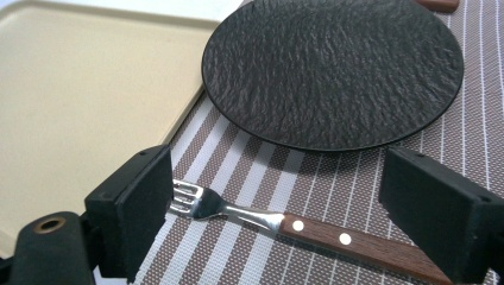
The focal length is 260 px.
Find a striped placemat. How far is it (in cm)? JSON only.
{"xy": [268, 176], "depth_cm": 18.8}
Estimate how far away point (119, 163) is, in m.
0.209
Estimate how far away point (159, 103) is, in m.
0.239
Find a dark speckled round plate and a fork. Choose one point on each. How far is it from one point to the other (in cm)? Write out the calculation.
Dark speckled round plate: pixel (333, 74), depth ≈ 21.8 cm
Fork: pixel (199, 204), depth ≈ 17.8 cm
Offset across the image ≈ 14.6 cm
Depth offset = 21.8 - 17.8 = 4.0 cm
Straight-line distance = √(offset across the image² + depth offset²) = √(14.6² + 4.0²) = 15.1 cm
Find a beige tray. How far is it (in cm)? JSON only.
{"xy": [100, 74], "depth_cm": 27.3}
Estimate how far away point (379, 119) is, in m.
0.181
